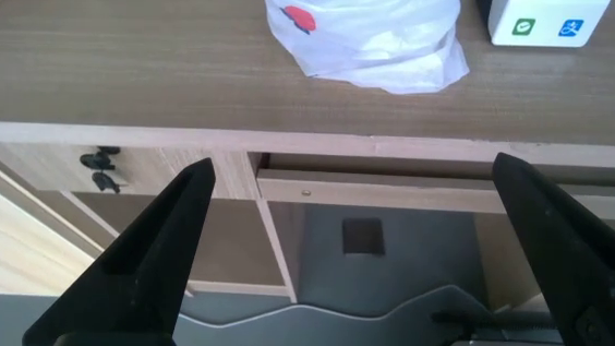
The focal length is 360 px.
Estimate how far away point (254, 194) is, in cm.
39.7
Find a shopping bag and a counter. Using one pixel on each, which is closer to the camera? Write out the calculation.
Shopping bag: pixel (373, 35), depth ≈ 25.0 cm
Counter: pixel (133, 68), depth ≈ 33.1 cm
Comparison: 25.0 < 33.1
Closer: shopping bag
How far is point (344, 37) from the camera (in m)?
0.25
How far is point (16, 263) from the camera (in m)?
0.61
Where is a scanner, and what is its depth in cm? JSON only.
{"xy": [542, 13], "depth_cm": 30.8}
